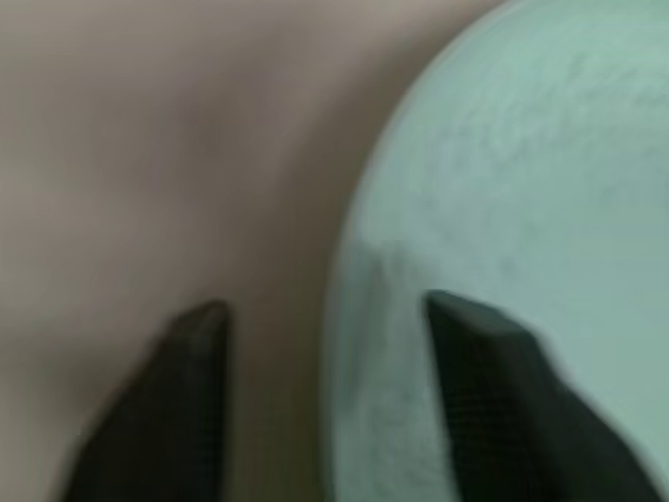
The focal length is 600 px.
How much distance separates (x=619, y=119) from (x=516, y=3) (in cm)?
3.5

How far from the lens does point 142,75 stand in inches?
4.31

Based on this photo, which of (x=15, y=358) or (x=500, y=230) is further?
(x=500, y=230)

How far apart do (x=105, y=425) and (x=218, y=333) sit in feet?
0.064

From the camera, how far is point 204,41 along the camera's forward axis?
0.116 metres

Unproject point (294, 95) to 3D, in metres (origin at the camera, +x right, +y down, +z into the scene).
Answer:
(-0.008, -0.031, 0.120)

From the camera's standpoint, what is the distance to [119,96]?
0.351ft

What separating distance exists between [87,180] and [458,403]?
2.78 inches

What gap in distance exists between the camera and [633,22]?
147 mm

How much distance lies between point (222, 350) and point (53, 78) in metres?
0.062

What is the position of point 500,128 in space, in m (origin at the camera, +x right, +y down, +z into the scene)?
(0.034, -0.025, 0.128)

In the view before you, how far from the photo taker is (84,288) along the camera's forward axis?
96 mm

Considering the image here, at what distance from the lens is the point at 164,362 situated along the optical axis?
0.072 m

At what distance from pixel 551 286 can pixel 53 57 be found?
0.348 feet

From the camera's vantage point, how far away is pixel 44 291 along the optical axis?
94mm

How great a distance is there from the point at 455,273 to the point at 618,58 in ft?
0.230

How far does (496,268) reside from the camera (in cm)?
12.0

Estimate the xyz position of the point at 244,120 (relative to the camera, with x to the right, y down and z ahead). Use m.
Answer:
(-0.017, -0.025, 0.114)

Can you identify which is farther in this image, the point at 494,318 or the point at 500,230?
the point at 500,230

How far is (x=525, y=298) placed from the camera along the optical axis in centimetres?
12.3

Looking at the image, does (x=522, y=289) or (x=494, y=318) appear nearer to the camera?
(x=494, y=318)
